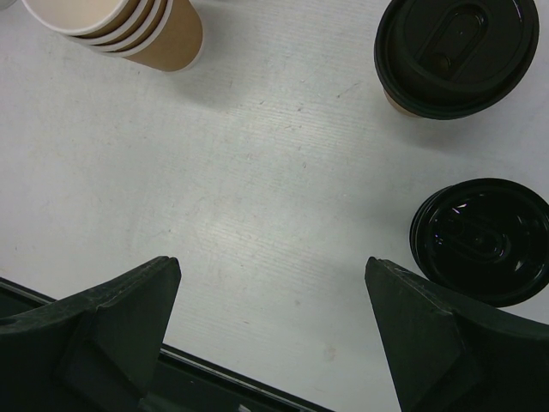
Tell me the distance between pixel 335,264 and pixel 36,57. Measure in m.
0.386 m.

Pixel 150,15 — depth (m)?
0.223 m.

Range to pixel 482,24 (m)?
0.184 m.

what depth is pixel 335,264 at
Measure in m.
0.314 m.

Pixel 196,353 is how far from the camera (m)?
0.354 m.

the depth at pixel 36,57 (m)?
0.363 m.

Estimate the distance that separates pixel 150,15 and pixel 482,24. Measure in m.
0.203 m.

